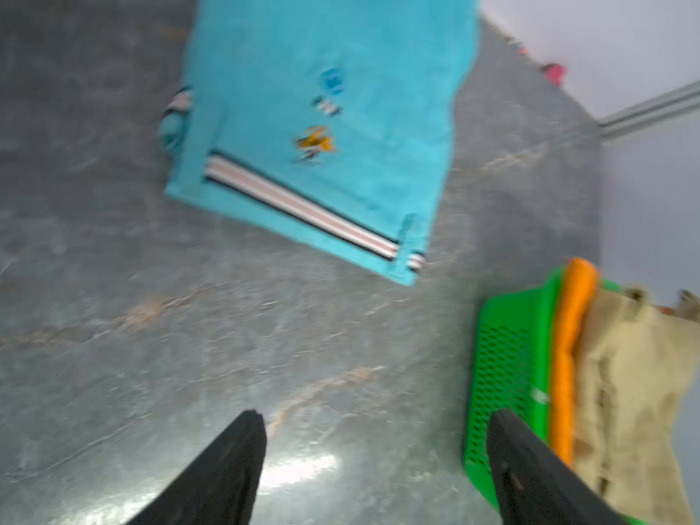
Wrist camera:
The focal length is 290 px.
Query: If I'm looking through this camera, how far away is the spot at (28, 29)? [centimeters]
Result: about 16.6 cm
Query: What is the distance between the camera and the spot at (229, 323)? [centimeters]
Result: about 21.0 cm
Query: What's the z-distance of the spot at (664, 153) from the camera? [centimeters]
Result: about 48.4 cm
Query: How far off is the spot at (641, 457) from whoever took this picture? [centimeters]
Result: about 33.1 cm
